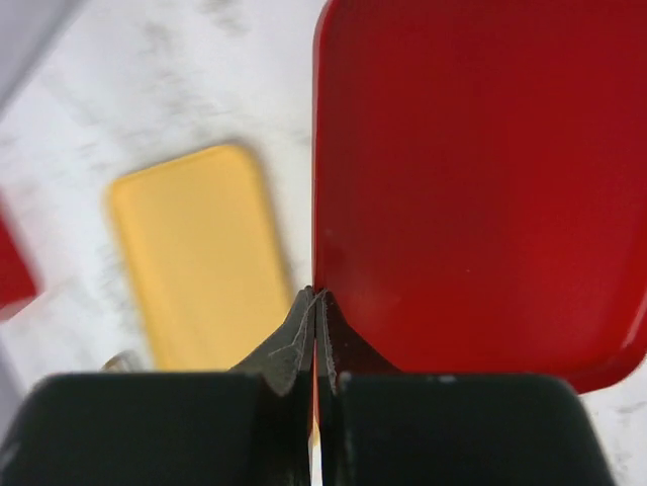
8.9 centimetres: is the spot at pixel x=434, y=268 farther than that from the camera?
yes

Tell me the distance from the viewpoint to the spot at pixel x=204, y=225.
37.8 centimetres

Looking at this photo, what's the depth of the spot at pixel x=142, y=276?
44.2 centimetres

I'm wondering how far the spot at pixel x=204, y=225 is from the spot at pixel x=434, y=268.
26.5 centimetres

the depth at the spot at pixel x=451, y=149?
15.2 centimetres

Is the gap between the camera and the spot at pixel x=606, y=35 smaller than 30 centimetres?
yes

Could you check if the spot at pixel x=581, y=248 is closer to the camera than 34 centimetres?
yes

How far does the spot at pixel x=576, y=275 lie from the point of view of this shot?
17.3 centimetres

